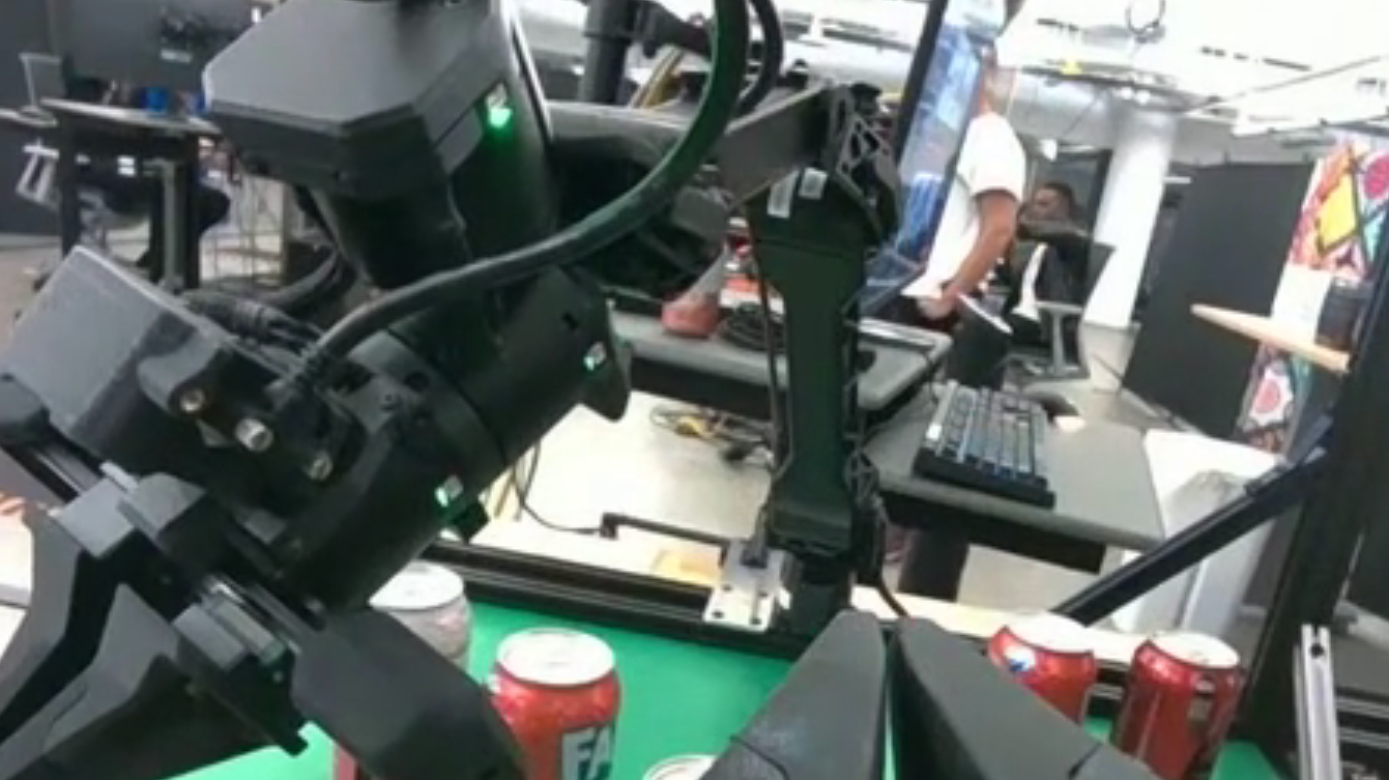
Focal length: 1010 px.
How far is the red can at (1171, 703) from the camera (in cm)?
58.1
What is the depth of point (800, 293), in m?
0.596
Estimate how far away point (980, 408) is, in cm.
137.7
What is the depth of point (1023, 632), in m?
0.606
